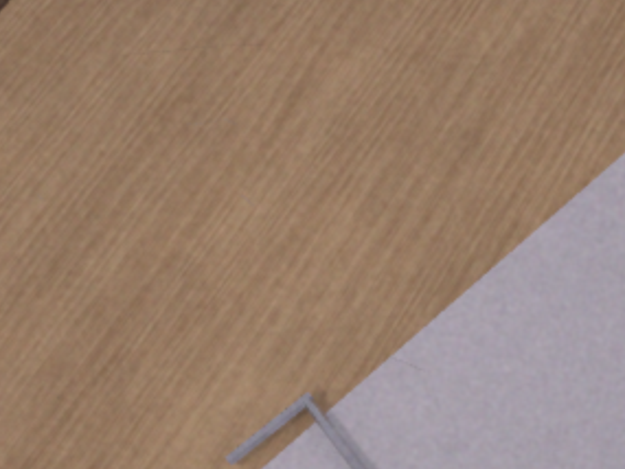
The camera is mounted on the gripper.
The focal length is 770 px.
Q: What is the distance between the point at 246,421 and the point at 430,169, measured point to point, in inches? Tell me briefly.
A: Straight line: 4.0 in.
Q: What is the distance between the point at 303,321 and the point at 246,364, measured point to point, in inches? Tell me briefly.
A: Straight line: 0.9 in.
Q: What is the distance between the point at 99,257 and the point at 564,323, measured point to point, in inches? Tell me briefly.
A: Straight line: 6.3 in.
